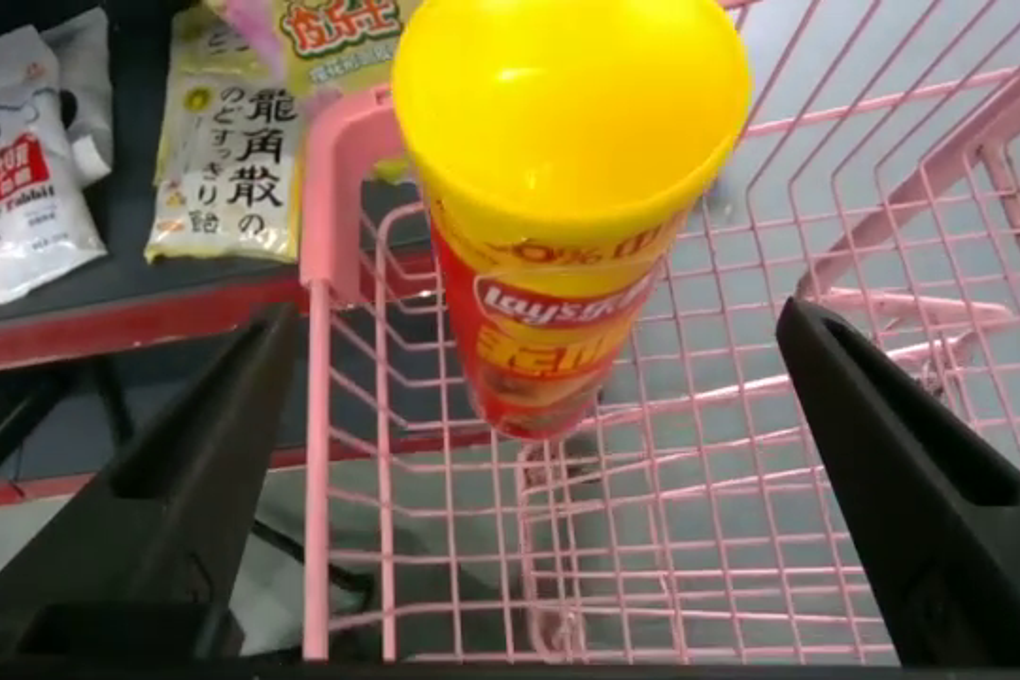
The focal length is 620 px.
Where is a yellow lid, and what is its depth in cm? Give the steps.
Location: (573, 97)
Endpoints: (397, 115), (745, 115)
Size in pixels = 745 - 397 = 348 px
Actual size ~ 6.5 cm
Distance = focal length * actual size / size in pixels = 620 * 6.5 / 348 = 11.6 cm
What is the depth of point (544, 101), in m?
0.112
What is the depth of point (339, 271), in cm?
22.6
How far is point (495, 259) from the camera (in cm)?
13.1
